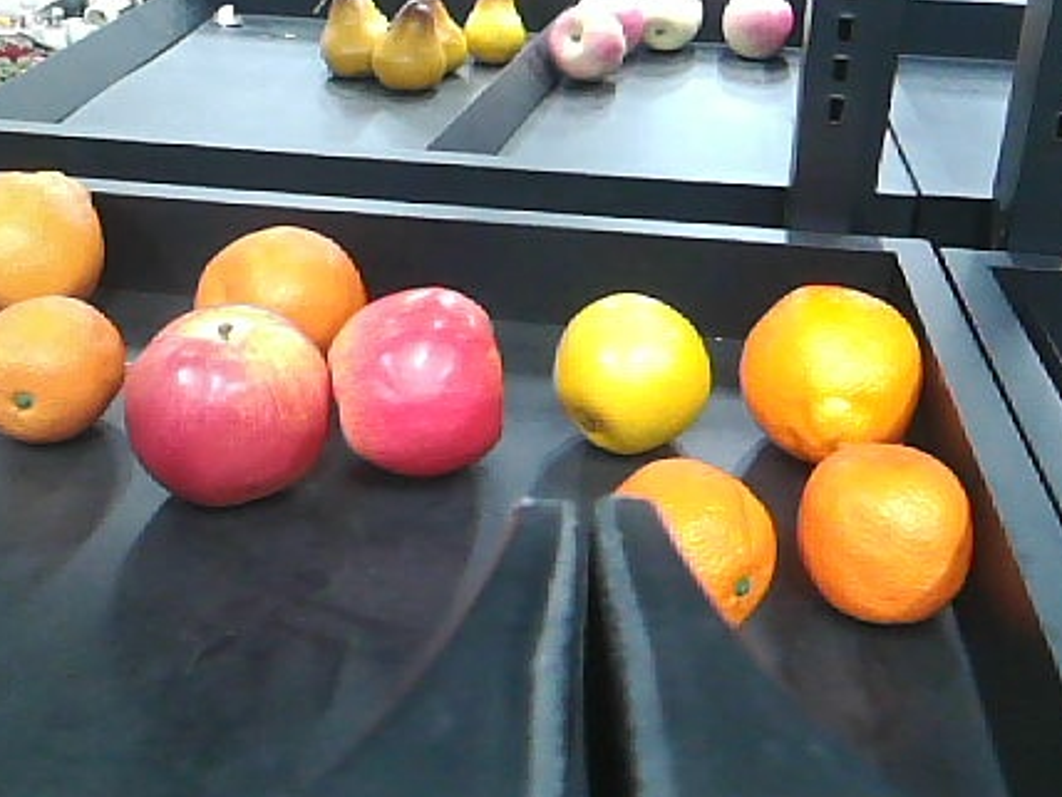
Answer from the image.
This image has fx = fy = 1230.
A sideways reach starts at the lemon and ends at the orange at (884, 510). Which image direction is that, right or left? Answer: right
In a copy of this image mirrored left-to-right, is the lemon to the right or left of the orange at (884, 510)? Answer: right
